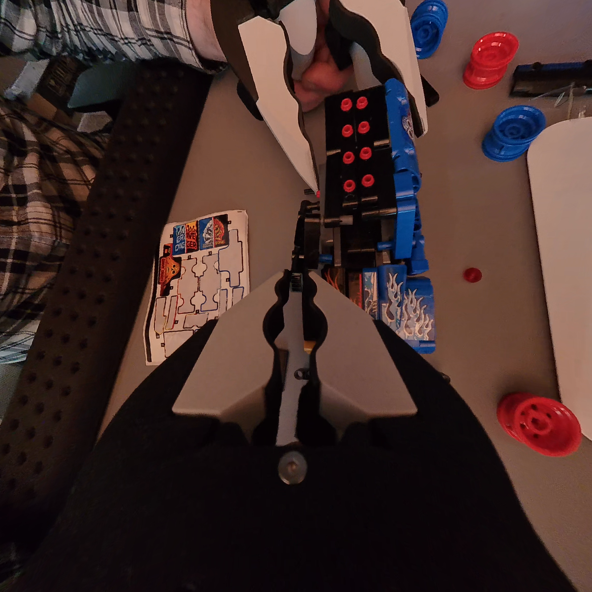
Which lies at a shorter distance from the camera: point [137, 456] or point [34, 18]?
Point [137, 456]

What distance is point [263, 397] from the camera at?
Roughly 2.7 in

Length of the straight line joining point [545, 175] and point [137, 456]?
Roughly 11.1 in

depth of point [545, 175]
Roughly 7.2 in

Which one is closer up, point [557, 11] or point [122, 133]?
Point [557, 11]

